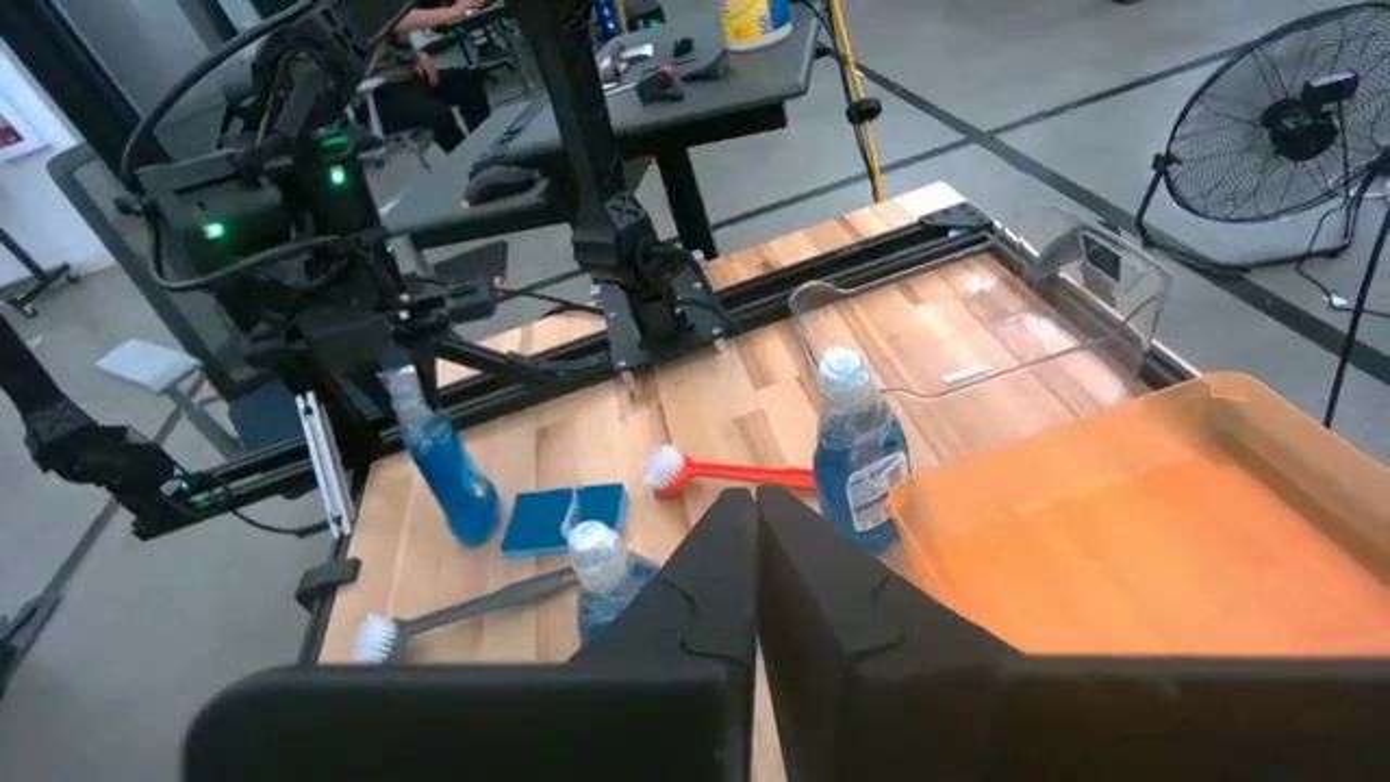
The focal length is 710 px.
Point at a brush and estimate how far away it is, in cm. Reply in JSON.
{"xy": [383, 633], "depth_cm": 54.8}
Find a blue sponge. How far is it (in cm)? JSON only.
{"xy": [533, 539], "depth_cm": 61.3}
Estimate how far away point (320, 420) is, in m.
0.73
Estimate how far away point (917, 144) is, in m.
3.00
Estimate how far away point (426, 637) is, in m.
0.58
